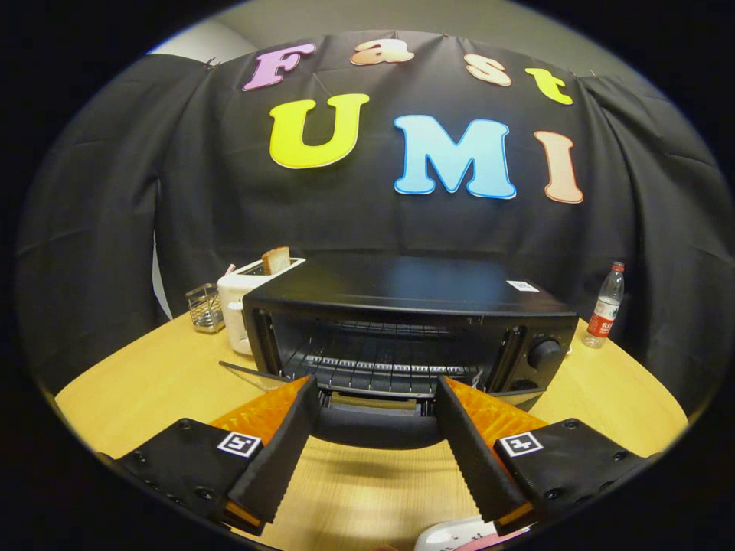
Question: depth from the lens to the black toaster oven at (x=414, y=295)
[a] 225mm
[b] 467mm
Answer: [a] 225mm

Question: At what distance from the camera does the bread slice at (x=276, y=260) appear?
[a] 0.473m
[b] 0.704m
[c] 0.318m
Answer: [a] 0.473m

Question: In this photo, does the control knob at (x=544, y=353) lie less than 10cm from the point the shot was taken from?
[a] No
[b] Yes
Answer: [a] No

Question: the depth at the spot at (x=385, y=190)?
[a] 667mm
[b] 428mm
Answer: [a] 667mm

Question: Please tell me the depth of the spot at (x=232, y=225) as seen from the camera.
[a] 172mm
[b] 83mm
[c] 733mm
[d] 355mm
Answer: [c] 733mm

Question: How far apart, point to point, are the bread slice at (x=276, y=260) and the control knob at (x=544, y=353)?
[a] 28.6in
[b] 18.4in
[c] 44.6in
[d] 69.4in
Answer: [b] 18.4in

